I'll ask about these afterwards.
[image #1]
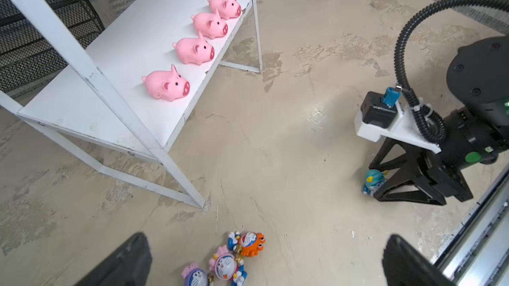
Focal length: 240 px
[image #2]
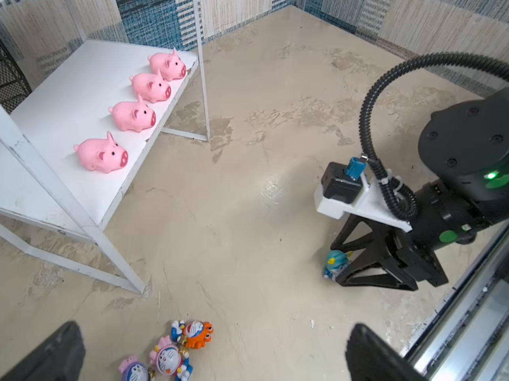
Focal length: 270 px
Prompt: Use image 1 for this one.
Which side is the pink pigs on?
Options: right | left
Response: left

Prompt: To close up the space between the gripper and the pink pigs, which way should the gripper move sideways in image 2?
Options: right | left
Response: left

